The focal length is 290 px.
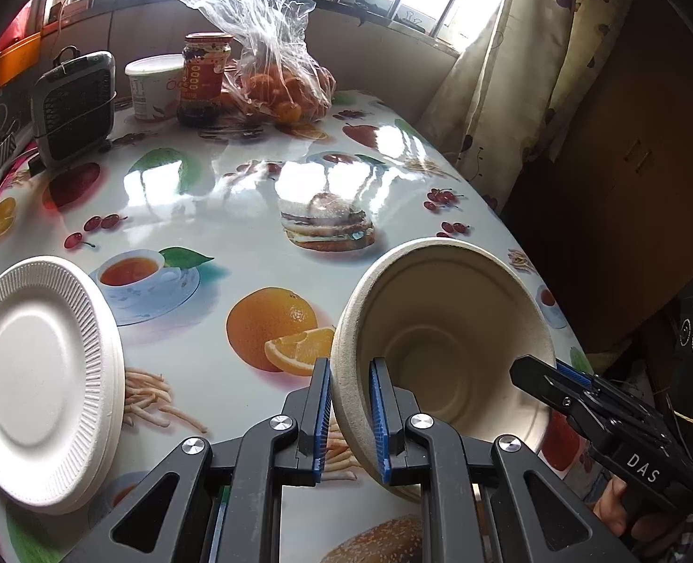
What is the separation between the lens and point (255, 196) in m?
0.27

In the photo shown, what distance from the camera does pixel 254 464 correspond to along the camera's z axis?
59 millimetres

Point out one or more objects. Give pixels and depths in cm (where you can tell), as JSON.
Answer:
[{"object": "plates", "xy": [44, 377]}, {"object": "bowl", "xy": [443, 334], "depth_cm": 17.0}]

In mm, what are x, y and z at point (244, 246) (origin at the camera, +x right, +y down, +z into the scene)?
(-85, -30, 227)

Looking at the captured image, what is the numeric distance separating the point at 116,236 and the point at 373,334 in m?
0.23

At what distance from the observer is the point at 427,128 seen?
2.356ft

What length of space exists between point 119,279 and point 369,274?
0.618ft

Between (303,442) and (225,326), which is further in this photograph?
(225,326)

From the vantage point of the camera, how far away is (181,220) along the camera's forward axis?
8.71 inches

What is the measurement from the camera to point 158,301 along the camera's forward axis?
0.570 ft

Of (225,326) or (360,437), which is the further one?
(225,326)

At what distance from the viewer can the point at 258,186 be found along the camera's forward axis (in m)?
0.28

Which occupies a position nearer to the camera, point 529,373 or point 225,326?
point 529,373

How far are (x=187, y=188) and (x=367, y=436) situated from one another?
0.884 ft

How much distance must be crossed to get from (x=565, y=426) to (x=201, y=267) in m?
0.38

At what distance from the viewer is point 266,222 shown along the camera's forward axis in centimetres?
25.0

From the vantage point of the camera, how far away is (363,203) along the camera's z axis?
31.4 centimetres

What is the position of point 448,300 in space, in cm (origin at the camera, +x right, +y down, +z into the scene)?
(6.0, 1.1, 16.3)
